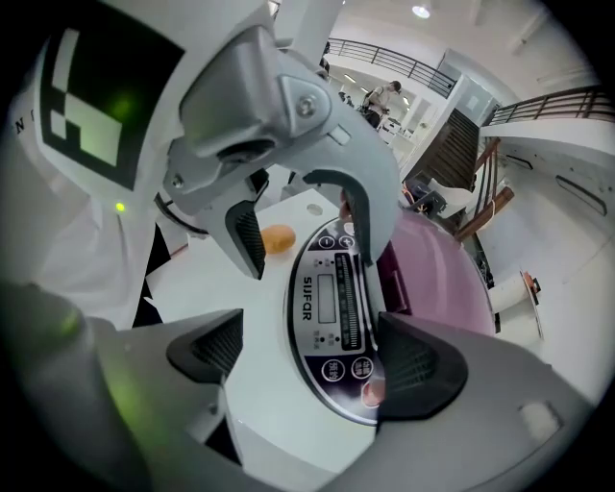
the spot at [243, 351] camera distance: 21.4cm.
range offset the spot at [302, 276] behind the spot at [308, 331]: 2.6cm.
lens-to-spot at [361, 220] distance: 10.1cm.
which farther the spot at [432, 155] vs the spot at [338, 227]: The spot at [432, 155].
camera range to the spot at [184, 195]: 7.9cm.
